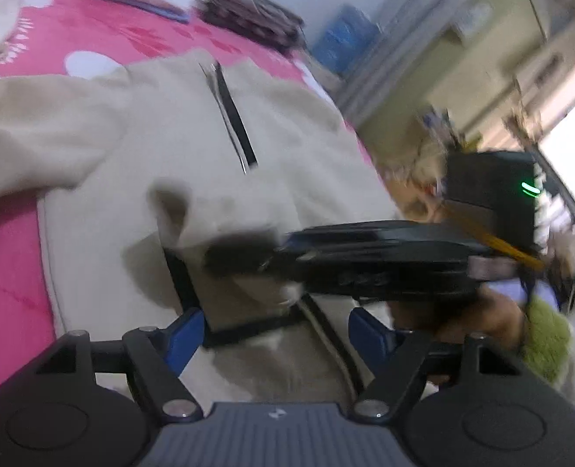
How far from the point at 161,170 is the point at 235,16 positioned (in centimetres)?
57.0

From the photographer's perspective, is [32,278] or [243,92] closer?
[32,278]

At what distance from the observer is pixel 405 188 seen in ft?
7.099

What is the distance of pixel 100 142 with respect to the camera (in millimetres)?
249

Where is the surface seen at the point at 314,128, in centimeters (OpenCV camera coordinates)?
(4.5, -16.8, 50.0)

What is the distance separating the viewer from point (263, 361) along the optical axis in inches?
9.79

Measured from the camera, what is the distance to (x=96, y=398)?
0.181ft

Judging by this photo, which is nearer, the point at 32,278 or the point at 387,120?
the point at 32,278

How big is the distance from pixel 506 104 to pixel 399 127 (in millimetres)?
1057

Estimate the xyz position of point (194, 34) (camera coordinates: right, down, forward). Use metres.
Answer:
(-0.188, -0.411, 0.556)

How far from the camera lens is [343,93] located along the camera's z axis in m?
1.714

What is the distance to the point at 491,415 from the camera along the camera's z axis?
0.164 feet

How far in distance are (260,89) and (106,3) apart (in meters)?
0.389

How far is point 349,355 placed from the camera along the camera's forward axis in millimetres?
281

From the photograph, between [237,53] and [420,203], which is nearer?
[237,53]

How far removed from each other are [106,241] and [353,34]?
5.663 feet

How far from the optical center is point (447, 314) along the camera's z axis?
0.174 meters

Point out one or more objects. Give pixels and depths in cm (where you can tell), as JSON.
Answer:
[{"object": "black zip pocket", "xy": [232, 113], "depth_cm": 40.6}, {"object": "blue box", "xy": [342, 40], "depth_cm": 150.5}, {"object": "green cuff", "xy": [543, 340]}, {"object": "cream fleece jacket", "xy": [203, 126], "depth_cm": 35.9}]
